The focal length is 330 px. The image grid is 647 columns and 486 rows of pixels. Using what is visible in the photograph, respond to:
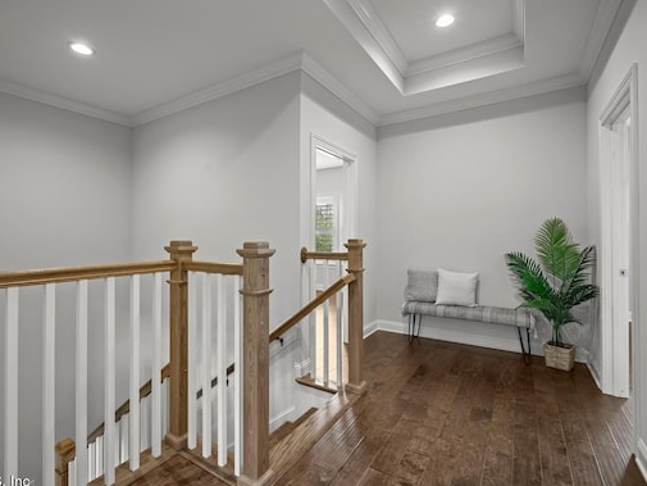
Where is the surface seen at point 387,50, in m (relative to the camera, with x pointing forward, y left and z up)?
(3.23, -0.61, 1.89)

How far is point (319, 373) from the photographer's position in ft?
10.4

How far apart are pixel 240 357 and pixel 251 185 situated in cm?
198

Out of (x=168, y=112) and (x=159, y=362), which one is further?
(x=168, y=112)

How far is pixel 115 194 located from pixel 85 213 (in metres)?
0.48

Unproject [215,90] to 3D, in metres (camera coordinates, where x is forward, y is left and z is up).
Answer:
(3.50, 1.19, 1.67)

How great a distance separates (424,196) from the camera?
4102 millimetres

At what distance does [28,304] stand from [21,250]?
589 millimetres

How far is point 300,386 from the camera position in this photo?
2972 millimetres

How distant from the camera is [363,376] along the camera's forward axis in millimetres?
2948

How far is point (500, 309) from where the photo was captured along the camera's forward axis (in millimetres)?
3485

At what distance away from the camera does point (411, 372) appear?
120 inches

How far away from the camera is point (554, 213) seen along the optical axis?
3.49 meters

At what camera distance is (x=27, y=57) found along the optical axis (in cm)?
278

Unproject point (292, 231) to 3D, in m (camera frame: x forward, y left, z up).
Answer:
(3.02, 0.29, 0.11)

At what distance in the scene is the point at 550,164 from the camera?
11.4ft

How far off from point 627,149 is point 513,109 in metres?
1.20

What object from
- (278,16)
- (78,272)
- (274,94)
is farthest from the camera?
(274,94)

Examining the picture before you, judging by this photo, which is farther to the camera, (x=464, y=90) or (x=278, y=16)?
(x=464, y=90)

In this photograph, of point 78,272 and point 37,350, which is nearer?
point 78,272

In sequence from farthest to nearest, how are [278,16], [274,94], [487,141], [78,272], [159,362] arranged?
[487,141] → [274,94] → [278,16] → [159,362] → [78,272]

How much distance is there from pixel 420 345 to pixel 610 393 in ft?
5.07

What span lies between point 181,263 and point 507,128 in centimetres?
358
